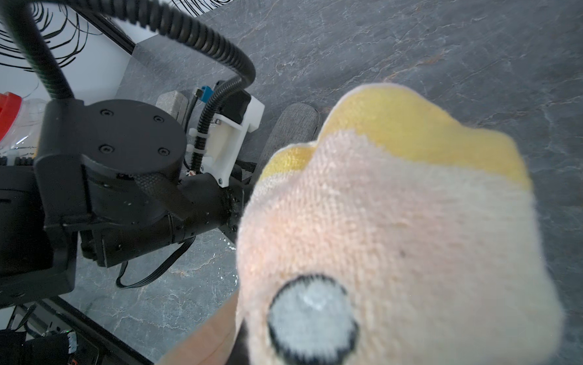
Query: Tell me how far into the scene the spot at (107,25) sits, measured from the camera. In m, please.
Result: roughly 0.667 m
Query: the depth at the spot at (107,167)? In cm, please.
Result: roughly 10.2 cm
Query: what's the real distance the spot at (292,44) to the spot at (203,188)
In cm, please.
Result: roughly 32.1 cm
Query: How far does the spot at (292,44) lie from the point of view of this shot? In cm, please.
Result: roughly 39.8 cm
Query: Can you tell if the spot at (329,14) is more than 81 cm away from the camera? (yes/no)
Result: no
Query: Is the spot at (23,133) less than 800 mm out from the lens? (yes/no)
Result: yes
